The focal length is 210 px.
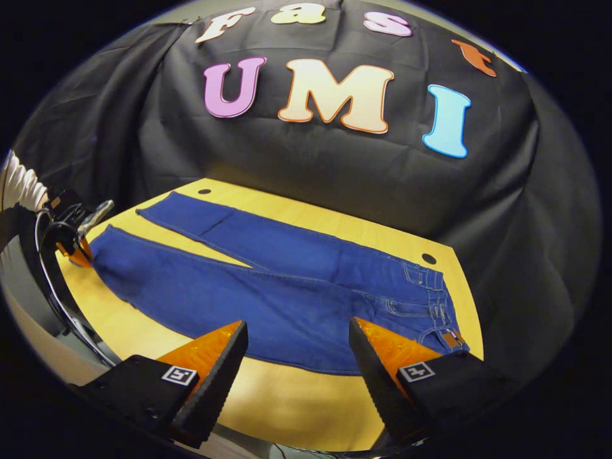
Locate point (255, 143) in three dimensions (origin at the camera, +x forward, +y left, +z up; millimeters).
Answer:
(641, 171, 340)

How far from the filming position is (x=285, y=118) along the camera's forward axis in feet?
1.849

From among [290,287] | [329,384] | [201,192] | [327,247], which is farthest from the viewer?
[201,192]

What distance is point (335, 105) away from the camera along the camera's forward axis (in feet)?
1.651

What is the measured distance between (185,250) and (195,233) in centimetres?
7.5

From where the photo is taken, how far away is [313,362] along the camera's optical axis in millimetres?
230

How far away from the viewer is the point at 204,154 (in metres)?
0.696

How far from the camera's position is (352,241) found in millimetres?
550

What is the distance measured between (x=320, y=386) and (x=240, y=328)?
192 millimetres

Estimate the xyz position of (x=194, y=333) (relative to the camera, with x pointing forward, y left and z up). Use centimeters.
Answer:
(23.4, 16.4, -17.5)

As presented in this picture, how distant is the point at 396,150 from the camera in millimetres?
536

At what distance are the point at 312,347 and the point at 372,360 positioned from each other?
20.6 centimetres

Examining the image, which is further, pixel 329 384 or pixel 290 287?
pixel 290 287

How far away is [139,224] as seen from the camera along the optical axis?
44.0 centimetres

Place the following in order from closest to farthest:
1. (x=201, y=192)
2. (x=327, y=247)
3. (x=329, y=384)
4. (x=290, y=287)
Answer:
(x=329, y=384)
(x=290, y=287)
(x=327, y=247)
(x=201, y=192)

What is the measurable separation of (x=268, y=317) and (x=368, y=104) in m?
0.651

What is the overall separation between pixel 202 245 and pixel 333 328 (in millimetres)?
344

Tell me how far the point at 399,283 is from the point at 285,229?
0.326 m

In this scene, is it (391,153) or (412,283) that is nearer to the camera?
(412,283)

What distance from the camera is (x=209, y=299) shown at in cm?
29.9

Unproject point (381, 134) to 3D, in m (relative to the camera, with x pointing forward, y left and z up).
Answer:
(0.523, -0.228, 0.321)

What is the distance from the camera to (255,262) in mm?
407
